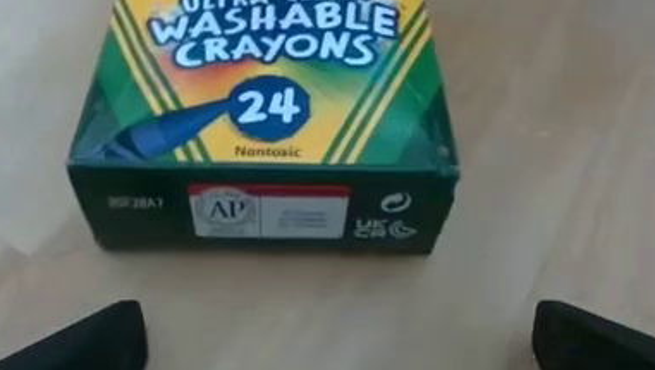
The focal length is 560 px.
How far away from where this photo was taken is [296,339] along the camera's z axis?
108 millimetres

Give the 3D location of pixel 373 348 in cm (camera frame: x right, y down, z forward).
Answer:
(0.9, 3.3, 10.9)

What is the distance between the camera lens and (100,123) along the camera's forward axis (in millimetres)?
101

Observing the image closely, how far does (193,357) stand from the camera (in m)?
0.10

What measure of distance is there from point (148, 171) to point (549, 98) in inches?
4.36

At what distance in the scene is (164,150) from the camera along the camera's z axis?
9.8 centimetres

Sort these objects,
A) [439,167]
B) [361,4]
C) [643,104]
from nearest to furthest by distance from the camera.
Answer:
1. [439,167]
2. [361,4]
3. [643,104]

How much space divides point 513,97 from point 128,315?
0.11 meters

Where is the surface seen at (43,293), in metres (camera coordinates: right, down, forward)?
(-0.058, 0.022, 0.108)

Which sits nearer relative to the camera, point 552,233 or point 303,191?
point 303,191

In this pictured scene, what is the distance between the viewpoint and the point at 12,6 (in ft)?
0.52

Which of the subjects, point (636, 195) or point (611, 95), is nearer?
point (636, 195)

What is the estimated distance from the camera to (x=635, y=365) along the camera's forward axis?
0.266ft

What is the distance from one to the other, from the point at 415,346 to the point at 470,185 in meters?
0.04

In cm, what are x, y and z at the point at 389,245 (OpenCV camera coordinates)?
(1.3, 1.3, 11.6)

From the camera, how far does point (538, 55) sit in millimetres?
166

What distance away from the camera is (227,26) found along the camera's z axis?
0.12 meters

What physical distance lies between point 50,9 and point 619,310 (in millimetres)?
165

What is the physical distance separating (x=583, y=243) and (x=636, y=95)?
56 mm

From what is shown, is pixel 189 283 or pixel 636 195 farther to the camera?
pixel 636 195

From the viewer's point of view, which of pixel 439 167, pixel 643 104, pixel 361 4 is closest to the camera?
pixel 439 167

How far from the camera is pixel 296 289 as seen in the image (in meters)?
0.12
